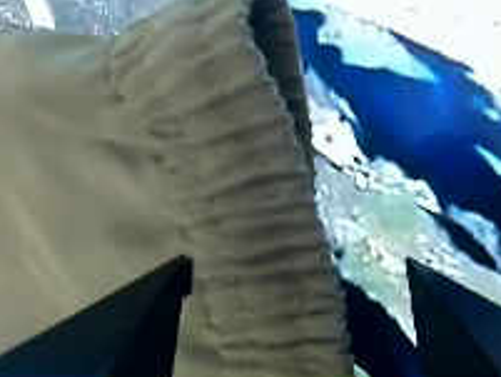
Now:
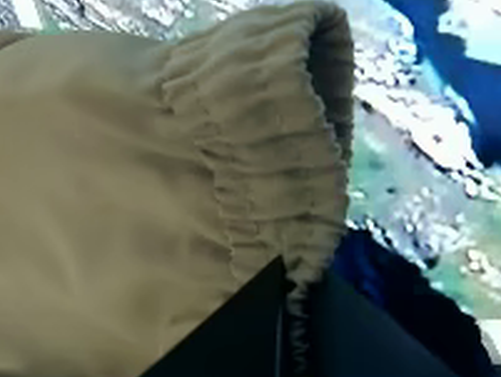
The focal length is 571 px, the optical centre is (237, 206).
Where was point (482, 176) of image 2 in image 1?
[368, 169]
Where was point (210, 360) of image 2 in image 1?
on the gripper
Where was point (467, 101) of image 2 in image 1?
[348, 102]
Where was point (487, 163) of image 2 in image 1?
[371, 157]
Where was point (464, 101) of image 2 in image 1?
[346, 102]
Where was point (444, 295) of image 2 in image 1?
[353, 284]
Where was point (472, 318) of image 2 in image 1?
[378, 303]
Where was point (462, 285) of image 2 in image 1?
[367, 273]
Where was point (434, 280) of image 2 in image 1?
[344, 271]
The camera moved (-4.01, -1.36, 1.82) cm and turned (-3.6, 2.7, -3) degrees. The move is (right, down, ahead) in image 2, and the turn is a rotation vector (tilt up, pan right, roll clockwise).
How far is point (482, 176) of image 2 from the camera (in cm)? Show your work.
Same point in image 1: (368, 169)
Lens distortion: small
Corrected for the turn = (368, 169) rotated by (3.6, -2.7, 3) degrees = (343, 140)
Parallax in x = 343 - 482 = -139 px
Pixels from centre = 343 - 237 = 106 px
Depth = (focal length * move right - pixels from centre * move ahead) / parallax = (571 * (-4.01) - 106 * 1.82) / (-139) = (-2289.71 - 192.92) / (-139) = -2482.63 / (-139) = 17.9 cm
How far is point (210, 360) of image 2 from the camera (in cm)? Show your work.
Same point in image 1: it moves with the camera, so can't triangulate
Depth ~ 10.6 cm
